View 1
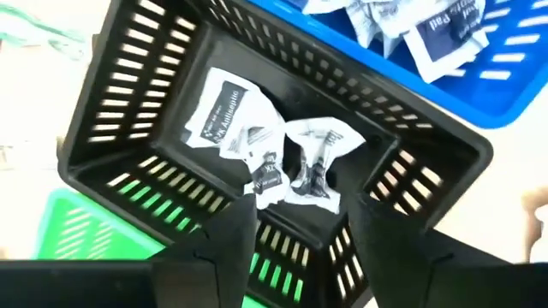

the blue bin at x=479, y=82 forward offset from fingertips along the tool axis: 1.7 cm
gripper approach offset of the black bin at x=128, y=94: 4.5 cm
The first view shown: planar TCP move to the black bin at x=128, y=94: 8.5 cm to the left, 3.6 cm up
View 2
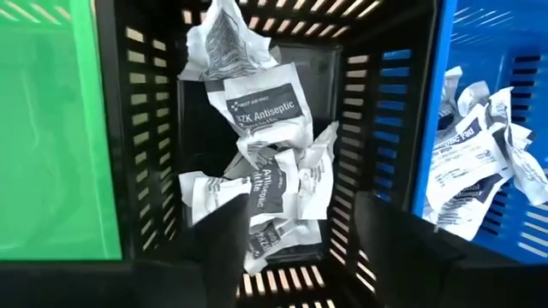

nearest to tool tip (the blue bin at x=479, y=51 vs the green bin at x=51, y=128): the green bin
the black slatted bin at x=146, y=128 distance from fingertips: 6.6 cm
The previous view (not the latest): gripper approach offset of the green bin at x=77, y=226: 3.7 cm
